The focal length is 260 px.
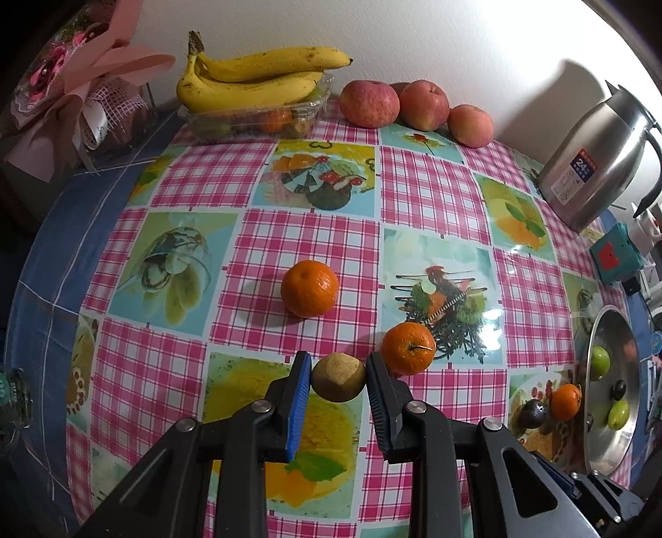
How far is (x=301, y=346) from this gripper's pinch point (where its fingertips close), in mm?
53

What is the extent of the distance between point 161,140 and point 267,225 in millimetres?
269

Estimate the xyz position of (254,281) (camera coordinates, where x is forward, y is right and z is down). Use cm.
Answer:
(19.3, -6.4, -0.8)

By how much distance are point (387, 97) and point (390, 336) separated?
0.287 meters

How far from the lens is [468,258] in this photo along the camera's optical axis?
219mm

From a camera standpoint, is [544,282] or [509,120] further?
[509,120]

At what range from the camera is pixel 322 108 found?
250 millimetres

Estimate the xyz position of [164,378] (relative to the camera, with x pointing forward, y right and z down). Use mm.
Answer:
(157, -132, 68)

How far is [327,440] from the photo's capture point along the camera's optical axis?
0.506 feet

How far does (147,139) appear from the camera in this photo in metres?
0.269

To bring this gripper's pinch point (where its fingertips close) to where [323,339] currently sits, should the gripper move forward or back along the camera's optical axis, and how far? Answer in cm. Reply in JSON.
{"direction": "forward", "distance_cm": 5.1}

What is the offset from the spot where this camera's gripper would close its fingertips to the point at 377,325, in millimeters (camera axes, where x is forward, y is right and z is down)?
(58, 32, -9)

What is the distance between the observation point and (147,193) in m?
0.221

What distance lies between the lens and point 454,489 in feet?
0.137

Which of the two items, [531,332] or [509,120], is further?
[509,120]

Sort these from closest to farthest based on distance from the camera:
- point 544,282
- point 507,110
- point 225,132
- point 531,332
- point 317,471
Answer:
point 317,471 → point 531,332 → point 544,282 → point 225,132 → point 507,110

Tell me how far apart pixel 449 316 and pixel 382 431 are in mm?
148

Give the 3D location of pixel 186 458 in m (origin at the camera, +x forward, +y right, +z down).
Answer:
(0.051, -0.042, 0.047)

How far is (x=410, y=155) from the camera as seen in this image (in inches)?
10.54

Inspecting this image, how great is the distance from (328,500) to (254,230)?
0.736 ft

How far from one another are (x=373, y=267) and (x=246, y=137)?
0.748 feet

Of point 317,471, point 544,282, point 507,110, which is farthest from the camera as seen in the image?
point 507,110

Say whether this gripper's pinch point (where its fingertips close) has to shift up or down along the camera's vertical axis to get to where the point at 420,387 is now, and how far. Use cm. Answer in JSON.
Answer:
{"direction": "down", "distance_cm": 3.7}

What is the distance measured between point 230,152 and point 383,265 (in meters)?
0.220

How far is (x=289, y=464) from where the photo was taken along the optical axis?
5.68 inches

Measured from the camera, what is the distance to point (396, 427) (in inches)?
2.80
